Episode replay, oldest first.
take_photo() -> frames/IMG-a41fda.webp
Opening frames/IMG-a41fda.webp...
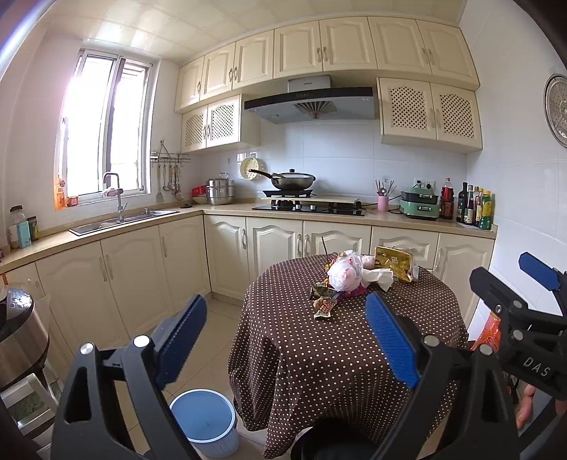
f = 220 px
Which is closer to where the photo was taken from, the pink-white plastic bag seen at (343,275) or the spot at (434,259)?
the pink-white plastic bag seen at (343,275)

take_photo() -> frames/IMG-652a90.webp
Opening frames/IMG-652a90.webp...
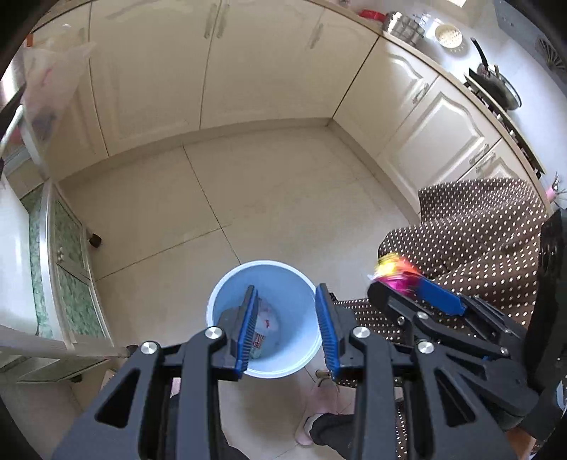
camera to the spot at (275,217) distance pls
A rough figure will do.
approx. 0.85 meters

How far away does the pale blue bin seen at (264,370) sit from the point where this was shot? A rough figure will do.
approx. 0.38 meters

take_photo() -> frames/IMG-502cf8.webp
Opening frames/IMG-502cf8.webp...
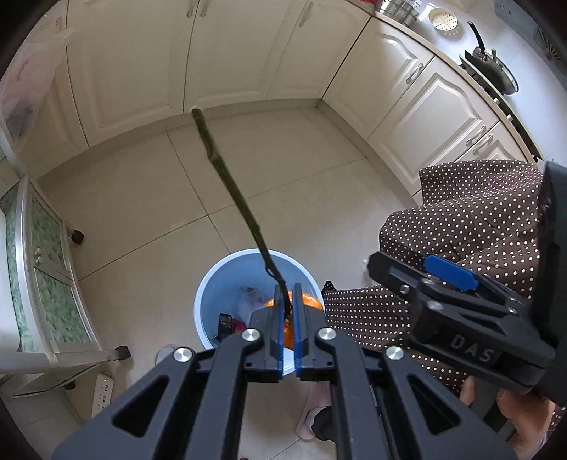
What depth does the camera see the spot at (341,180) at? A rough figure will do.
approx. 0.99 meters

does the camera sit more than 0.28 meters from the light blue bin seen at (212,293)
yes

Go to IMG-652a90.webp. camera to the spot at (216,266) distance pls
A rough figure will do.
approx. 0.68 meters

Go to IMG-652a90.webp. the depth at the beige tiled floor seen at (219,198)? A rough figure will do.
approx. 0.81 meters

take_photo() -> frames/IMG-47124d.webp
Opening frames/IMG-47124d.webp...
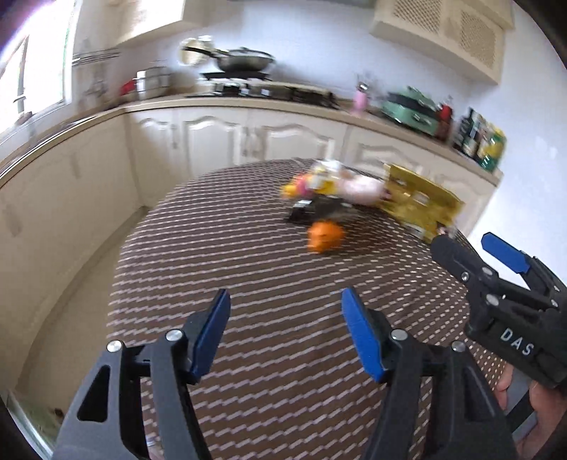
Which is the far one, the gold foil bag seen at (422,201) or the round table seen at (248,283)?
the gold foil bag

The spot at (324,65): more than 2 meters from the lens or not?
no

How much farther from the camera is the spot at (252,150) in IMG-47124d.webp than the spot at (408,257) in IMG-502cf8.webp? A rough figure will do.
0.57 meters

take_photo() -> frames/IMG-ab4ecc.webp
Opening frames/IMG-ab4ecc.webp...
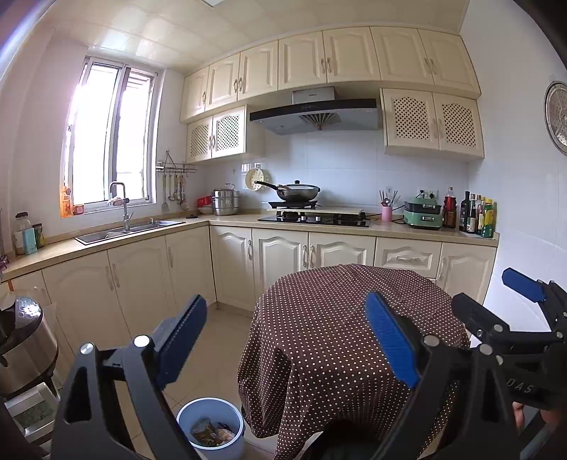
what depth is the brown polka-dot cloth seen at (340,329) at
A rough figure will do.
approx. 0.43 meters

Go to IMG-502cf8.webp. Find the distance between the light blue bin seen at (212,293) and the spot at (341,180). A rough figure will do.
approx. 0.81 meters

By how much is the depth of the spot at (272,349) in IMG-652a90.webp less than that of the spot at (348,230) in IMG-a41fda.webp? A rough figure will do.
0.62 meters

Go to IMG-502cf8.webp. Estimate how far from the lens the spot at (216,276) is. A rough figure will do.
approx. 0.39 meters

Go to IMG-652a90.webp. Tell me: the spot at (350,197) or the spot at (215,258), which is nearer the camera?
the spot at (215,258)

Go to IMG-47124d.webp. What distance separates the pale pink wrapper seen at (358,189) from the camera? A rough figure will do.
approx. 0.31 meters

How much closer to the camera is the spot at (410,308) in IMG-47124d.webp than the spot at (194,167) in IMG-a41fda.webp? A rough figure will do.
1.90 meters

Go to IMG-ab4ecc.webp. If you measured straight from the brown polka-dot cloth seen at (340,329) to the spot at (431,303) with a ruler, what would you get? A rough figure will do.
approx. 0.29 meters

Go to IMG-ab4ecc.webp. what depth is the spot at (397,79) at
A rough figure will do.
approx. 1.01 meters

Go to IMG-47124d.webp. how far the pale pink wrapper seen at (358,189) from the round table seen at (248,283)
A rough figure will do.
approx. 0.21 meters

